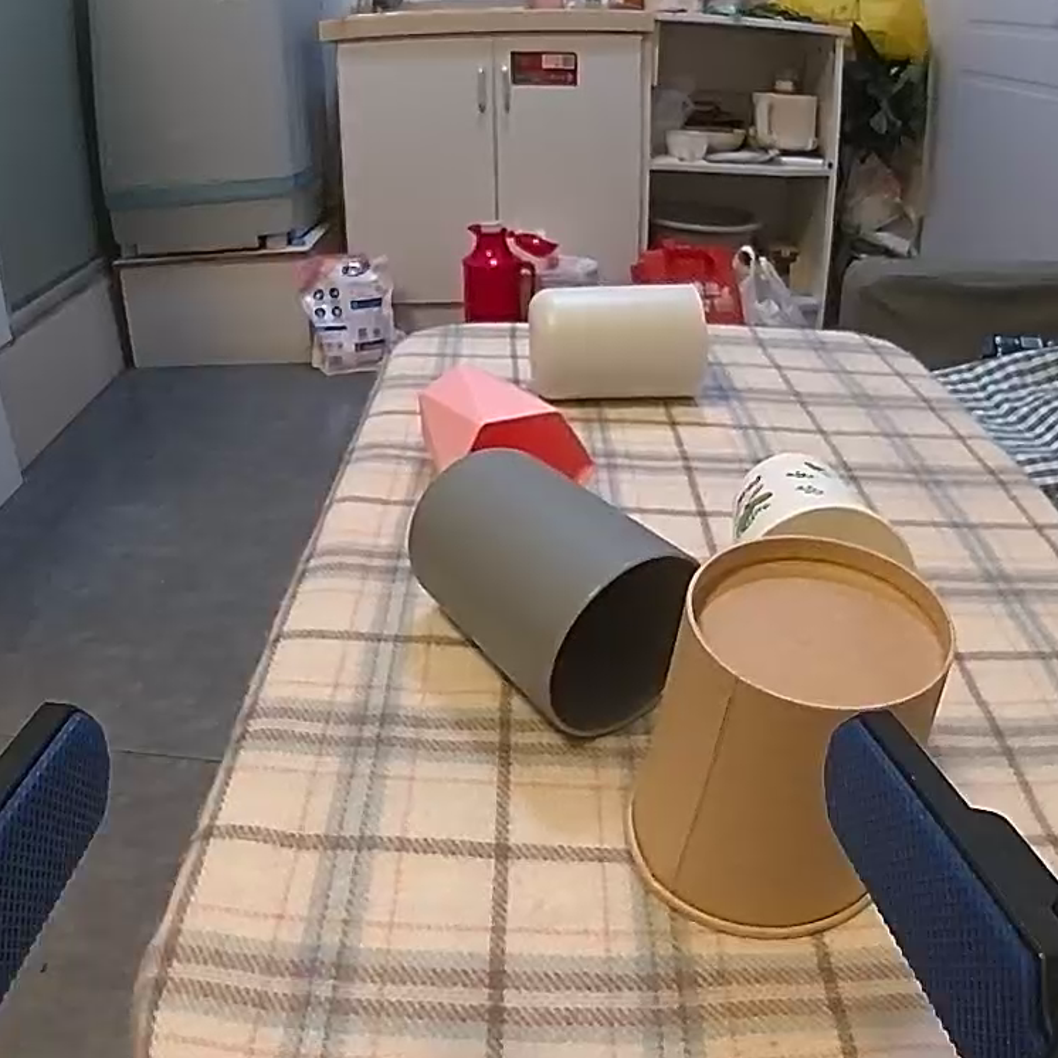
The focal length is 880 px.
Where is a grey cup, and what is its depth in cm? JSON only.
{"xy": [570, 599], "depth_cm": 26.6}
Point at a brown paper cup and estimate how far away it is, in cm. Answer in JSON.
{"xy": [799, 637], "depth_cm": 21.2}
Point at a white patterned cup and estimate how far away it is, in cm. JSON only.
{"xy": [792, 497], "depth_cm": 31.4}
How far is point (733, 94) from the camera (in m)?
2.027
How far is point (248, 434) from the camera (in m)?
1.736
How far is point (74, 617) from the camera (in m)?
1.193
